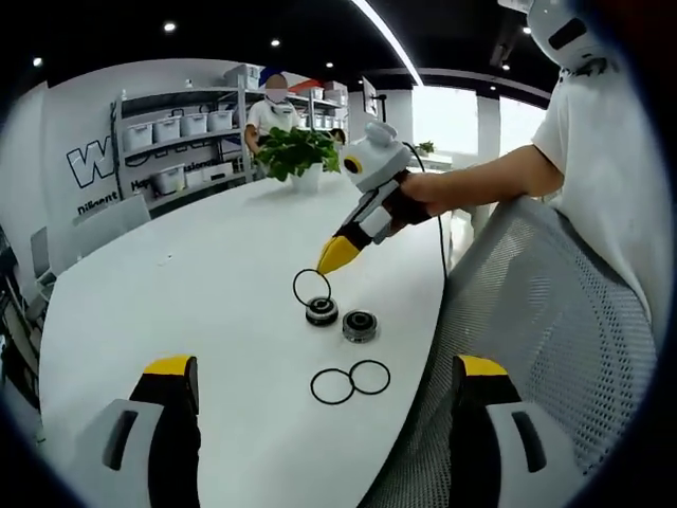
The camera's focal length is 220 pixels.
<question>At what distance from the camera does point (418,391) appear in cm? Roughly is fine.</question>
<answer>20 cm</answer>
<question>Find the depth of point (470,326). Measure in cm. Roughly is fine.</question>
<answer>23 cm</answer>
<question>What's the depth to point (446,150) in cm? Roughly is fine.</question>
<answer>447 cm</answer>
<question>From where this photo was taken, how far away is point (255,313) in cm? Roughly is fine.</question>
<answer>30 cm</answer>
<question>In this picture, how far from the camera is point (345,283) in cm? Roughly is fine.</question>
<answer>36 cm</answer>
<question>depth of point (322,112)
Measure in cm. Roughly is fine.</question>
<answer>378 cm</answer>
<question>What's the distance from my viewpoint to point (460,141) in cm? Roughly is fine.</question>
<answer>420 cm</answer>
